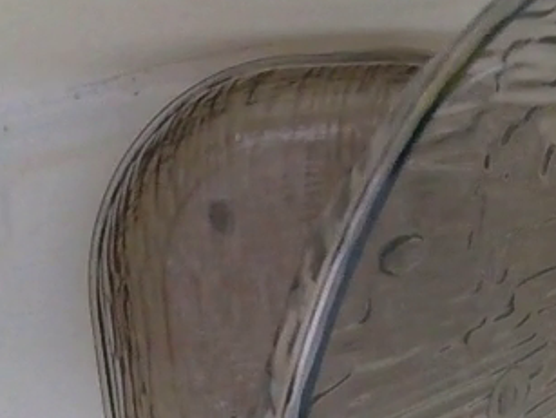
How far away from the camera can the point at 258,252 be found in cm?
20.9

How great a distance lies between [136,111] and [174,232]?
1.48 inches

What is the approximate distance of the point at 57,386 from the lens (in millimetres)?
205

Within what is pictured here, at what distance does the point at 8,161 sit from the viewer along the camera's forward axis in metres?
0.200

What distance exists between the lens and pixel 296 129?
20.6 centimetres

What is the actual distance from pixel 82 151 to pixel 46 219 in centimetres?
2.2

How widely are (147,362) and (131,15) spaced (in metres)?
0.098

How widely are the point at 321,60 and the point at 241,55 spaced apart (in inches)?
0.95

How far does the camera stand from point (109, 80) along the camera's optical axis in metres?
0.208

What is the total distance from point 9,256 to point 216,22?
90mm

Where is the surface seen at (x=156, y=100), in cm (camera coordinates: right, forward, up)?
(-3.5, 21.0, 3.1)

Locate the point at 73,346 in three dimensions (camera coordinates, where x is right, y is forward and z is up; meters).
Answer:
(-0.060, 0.206, -0.041)

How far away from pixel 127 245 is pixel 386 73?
9.2 cm

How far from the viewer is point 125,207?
0.186 m

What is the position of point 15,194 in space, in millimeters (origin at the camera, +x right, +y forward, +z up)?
(-74, 201, 4)

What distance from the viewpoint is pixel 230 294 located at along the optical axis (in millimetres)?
207

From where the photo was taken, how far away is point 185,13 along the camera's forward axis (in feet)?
0.699

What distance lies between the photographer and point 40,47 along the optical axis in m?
0.202
